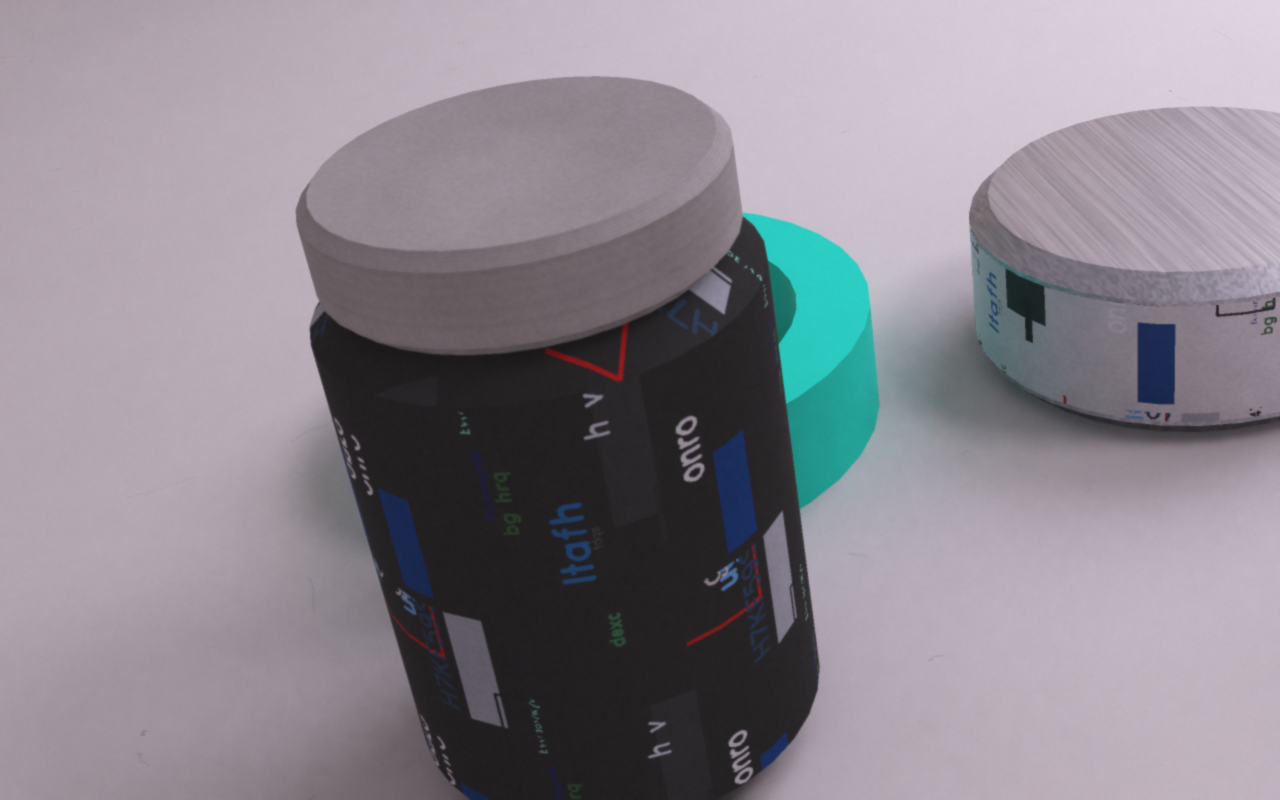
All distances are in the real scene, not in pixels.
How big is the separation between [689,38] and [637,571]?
36.4 centimetres

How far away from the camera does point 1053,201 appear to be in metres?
0.342

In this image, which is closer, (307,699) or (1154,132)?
(307,699)

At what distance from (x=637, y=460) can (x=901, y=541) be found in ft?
0.340

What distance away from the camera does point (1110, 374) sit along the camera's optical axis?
0.323 meters

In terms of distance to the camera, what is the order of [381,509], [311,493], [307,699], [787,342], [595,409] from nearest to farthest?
[595,409] < [381,509] < [307,699] < [787,342] < [311,493]

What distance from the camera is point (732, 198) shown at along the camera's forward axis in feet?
0.745

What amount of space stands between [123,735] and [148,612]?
1.41 inches

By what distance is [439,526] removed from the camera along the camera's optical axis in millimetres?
229

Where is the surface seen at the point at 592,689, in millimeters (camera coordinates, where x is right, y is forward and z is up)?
(-7, 239, -41)

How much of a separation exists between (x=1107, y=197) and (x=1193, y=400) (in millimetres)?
47

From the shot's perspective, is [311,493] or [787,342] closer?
[787,342]

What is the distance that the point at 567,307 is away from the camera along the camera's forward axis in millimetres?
211

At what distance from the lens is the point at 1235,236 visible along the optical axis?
0.318 metres

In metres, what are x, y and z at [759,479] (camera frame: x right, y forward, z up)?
(0.017, 0.239, -0.011)

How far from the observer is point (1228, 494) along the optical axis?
12.16 inches

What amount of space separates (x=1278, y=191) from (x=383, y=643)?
193 millimetres

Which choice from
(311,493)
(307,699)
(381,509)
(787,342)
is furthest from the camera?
(311,493)

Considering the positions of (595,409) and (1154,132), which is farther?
(1154,132)

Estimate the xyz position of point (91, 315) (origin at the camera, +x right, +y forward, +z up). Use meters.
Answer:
(-0.146, 0.450, 0.022)

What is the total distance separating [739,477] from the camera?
23.4 centimetres

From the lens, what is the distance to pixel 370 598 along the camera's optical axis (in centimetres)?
32.2

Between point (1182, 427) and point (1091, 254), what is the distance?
1.48 inches
